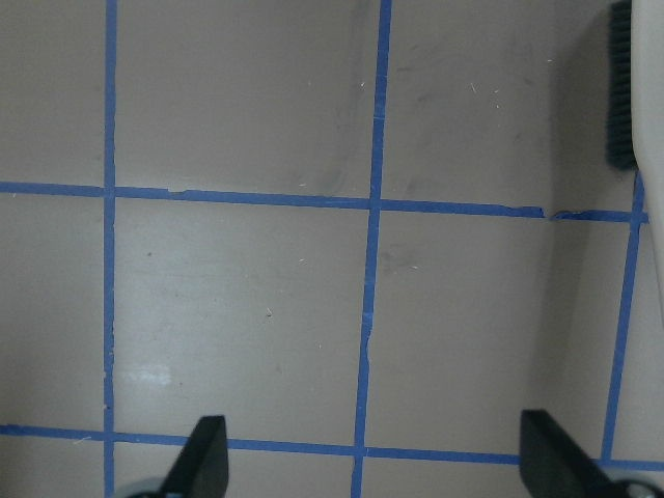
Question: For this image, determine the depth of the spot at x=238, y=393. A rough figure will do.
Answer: Approximately 46 cm.

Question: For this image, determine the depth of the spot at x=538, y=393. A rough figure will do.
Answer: Approximately 46 cm.

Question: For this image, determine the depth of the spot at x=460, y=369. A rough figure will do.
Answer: Approximately 46 cm.

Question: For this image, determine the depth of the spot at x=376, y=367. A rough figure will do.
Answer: Approximately 46 cm.

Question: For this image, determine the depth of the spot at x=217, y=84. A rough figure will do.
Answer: Approximately 43 cm.

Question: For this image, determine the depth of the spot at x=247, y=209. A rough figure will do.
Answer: Approximately 44 cm.

